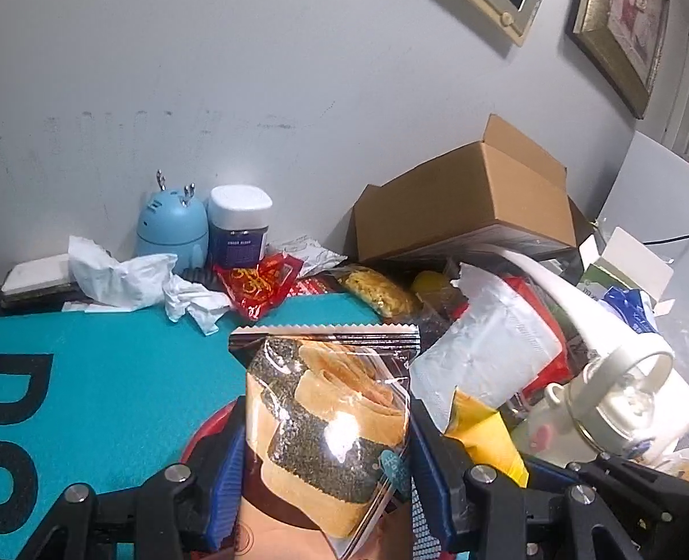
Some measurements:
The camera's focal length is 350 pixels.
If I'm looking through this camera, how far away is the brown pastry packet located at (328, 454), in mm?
97 mm
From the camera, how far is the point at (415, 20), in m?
0.369 m
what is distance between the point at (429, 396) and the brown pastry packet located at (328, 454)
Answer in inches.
8.4 in
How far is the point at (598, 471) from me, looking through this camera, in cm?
12.3 cm
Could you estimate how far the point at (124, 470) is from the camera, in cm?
19.3 cm
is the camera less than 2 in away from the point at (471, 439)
no
